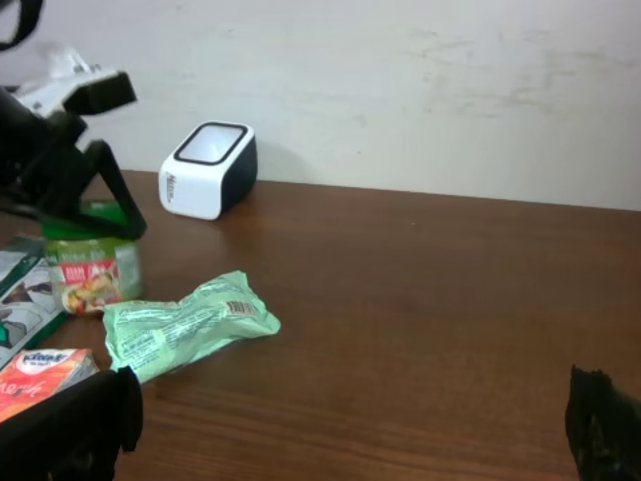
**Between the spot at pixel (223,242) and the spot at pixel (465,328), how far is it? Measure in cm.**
around 27.7 centimeters

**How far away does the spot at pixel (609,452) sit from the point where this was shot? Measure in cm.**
around 7.7 centimeters

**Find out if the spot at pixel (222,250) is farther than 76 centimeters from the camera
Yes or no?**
no

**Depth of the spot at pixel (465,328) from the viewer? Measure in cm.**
around 36.6 centimeters

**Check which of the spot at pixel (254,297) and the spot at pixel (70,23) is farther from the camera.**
the spot at pixel (70,23)

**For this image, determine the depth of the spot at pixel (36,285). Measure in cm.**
around 39.1 centimeters

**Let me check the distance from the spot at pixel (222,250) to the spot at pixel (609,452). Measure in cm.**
around 43.7 centimeters

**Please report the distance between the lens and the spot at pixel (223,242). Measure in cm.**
around 49.7 centimeters

